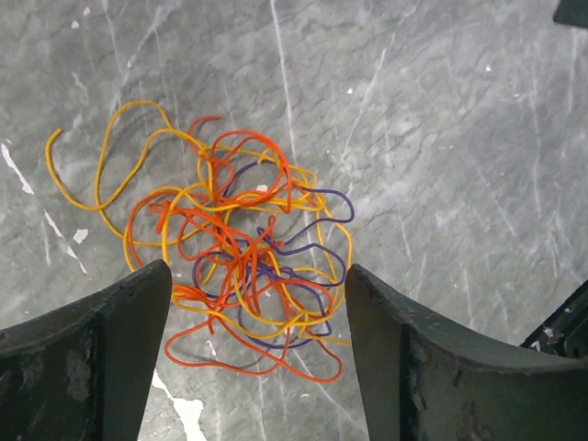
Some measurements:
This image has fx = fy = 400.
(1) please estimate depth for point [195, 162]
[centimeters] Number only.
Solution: 24.5
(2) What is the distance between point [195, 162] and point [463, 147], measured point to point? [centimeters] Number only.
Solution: 21.3
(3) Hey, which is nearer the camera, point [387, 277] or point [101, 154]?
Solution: point [101, 154]
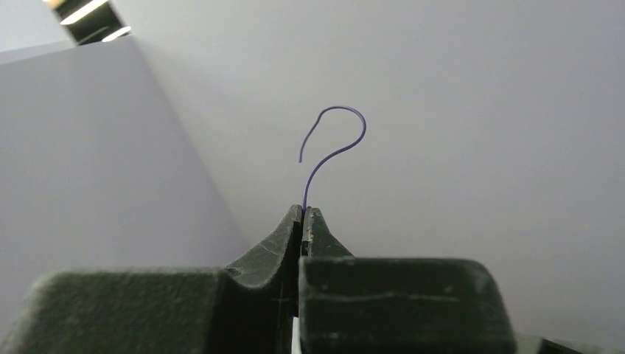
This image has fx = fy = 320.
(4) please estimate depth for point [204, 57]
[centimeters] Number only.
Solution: 74.1
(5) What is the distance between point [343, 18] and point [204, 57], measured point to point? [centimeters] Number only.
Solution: 36.0
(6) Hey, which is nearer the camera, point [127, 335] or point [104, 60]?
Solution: point [127, 335]
